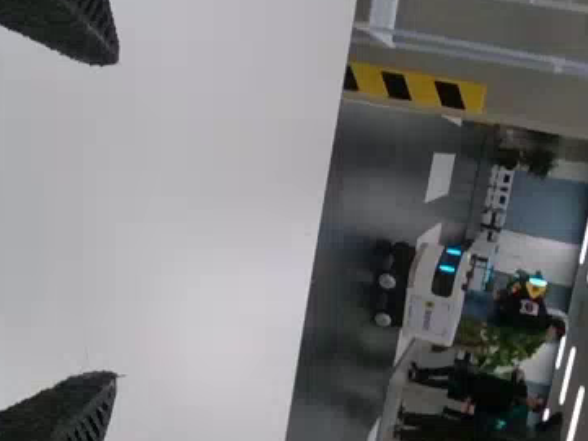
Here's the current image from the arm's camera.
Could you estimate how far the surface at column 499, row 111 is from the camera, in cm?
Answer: The camera is 205.8 cm from the surface at column 499, row 111.
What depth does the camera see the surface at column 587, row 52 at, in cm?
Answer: Close to 194.4 cm.
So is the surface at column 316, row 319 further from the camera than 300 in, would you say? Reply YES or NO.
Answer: NO.
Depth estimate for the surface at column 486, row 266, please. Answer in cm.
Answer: The camera is 971.0 cm from the surface at column 486, row 266.
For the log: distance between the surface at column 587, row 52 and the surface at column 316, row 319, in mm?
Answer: ~2232 mm
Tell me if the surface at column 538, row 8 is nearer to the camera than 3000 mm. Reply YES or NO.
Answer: YES.
